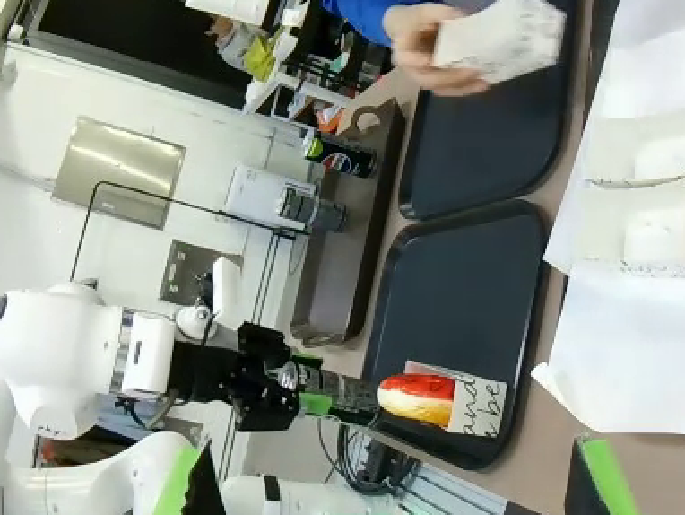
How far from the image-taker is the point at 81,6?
13.803 feet

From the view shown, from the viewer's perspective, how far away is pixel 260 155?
14.892 ft

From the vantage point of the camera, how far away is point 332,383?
0.679 metres

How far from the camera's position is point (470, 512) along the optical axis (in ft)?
2.648

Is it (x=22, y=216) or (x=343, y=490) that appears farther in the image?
(x=22, y=216)

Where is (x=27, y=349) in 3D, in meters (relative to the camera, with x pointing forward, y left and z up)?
(0.557, 0.295, -0.083)

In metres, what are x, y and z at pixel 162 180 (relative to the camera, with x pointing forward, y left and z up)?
(4.290, 1.226, 0.525)

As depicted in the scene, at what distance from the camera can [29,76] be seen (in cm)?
403.6

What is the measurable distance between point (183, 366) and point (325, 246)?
0.608m

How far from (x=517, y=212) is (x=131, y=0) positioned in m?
4.468

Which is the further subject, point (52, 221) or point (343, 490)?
point (52, 221)

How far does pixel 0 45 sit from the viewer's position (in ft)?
12.903

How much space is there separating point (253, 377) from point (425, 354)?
209 millimetres

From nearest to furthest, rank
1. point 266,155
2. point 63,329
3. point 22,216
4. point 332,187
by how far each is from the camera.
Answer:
point 63,329, point 332,187, point 22,216, point 266,155

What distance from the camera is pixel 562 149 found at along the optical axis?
0.588m

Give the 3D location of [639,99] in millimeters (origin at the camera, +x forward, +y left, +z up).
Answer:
(469, -234, 127)

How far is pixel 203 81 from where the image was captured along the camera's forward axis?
447.5cm

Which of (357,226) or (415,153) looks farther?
(357,226)

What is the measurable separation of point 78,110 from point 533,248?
4.189m

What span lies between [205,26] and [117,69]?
2.358 ft

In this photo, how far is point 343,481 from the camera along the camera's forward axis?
3.614 feet

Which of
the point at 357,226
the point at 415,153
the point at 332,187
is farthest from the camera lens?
the point at 332,187

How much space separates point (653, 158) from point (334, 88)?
3.472m
